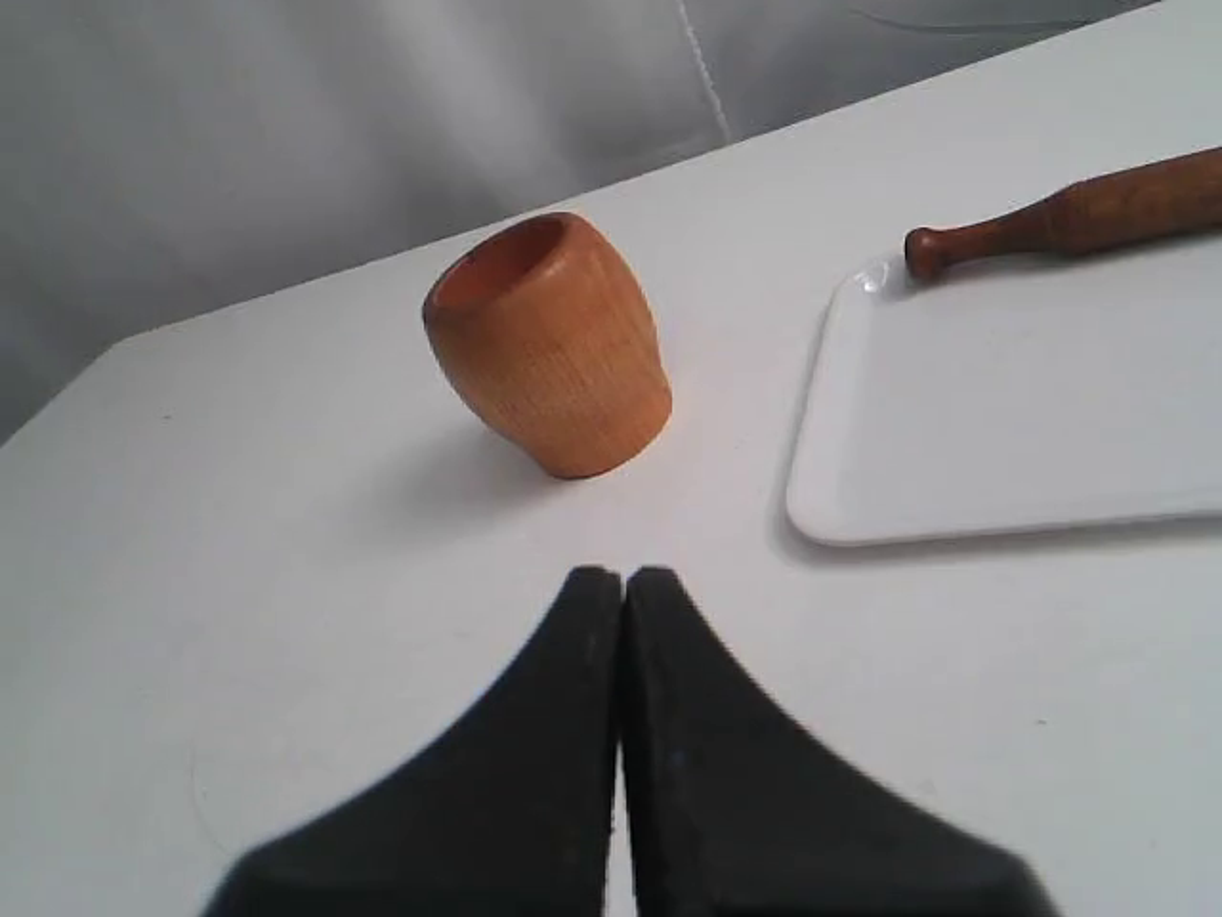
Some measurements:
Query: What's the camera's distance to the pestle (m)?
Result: 0.423
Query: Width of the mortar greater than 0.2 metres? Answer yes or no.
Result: no
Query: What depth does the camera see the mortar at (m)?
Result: 0.408
